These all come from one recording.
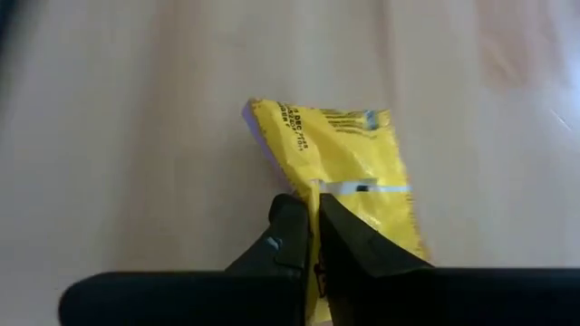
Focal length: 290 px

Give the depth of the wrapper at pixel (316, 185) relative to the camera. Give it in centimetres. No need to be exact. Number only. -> 10
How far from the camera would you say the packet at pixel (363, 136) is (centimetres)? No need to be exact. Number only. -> 12
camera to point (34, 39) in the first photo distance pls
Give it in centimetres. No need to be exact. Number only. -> 14
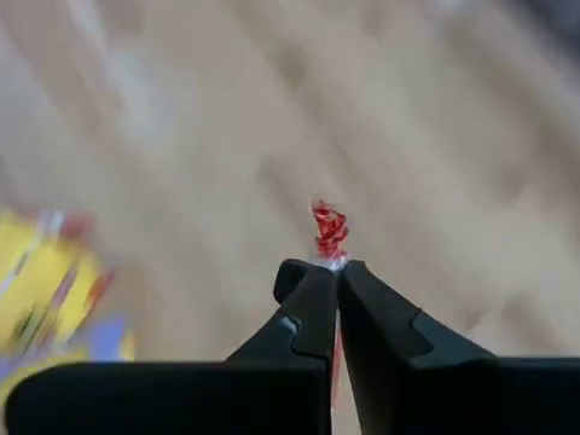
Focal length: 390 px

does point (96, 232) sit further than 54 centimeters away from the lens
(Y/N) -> N
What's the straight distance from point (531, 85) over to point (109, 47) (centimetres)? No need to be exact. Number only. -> 28
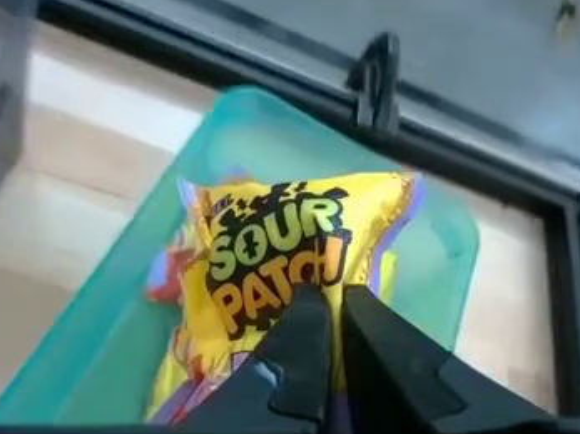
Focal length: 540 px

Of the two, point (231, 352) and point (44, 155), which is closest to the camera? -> point (231, 352)
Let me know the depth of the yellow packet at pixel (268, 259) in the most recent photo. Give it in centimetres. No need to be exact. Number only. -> 11
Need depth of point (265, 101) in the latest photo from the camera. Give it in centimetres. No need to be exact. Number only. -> 23
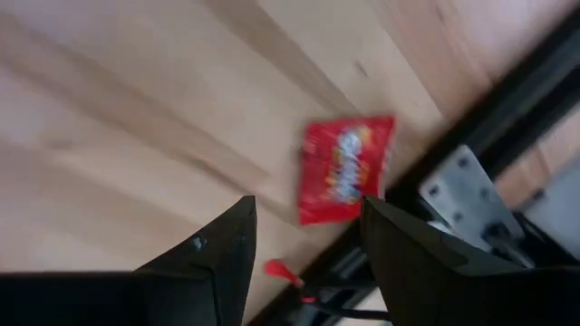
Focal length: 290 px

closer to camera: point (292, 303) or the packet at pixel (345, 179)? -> packet at pixel (345, 179)
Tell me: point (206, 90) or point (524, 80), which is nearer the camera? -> point (206, 90)
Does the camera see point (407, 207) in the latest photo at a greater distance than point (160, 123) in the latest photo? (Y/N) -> Y
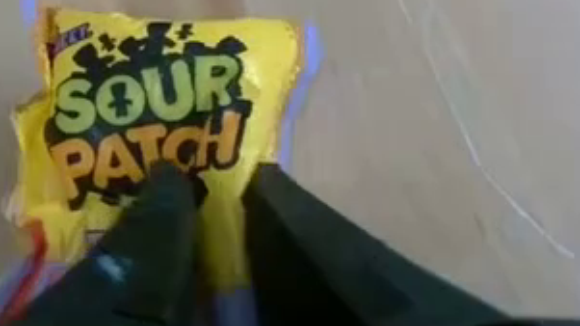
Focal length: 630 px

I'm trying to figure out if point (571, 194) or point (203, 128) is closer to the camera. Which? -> point (203, 128)
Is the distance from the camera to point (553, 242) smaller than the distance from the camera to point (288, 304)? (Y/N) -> N
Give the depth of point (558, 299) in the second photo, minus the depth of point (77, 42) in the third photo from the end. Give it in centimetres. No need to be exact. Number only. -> -7
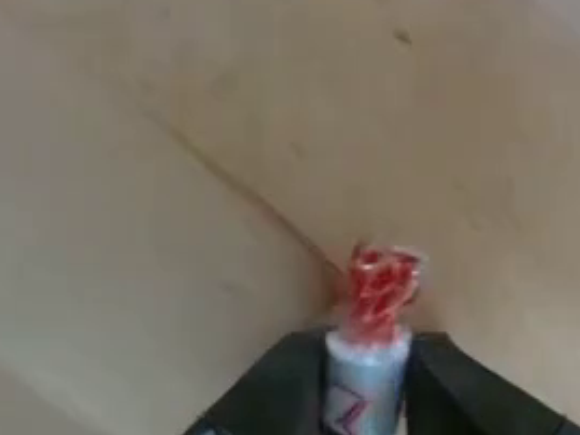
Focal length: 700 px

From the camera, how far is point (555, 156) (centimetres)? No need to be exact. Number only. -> 9
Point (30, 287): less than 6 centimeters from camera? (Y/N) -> N
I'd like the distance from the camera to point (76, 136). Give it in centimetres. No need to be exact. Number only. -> 9
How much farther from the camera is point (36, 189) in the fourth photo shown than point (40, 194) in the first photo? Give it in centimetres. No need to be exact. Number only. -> 4
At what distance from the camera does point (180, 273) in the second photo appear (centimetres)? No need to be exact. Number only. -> 24
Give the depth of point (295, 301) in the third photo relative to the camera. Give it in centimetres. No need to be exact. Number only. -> 10
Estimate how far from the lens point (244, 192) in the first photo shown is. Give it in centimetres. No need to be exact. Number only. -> 12
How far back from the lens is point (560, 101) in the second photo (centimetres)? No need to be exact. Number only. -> 25
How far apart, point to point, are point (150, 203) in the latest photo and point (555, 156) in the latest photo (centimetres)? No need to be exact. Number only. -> 5
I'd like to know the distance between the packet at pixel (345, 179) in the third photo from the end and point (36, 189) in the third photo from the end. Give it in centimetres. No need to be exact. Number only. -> 19
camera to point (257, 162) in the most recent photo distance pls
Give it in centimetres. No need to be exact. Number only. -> 9
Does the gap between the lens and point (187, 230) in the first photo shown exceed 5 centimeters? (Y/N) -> Y
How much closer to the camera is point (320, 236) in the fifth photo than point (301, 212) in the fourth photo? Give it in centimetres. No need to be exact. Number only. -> 14
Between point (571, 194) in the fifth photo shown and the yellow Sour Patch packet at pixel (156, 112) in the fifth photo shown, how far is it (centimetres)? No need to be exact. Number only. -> 7
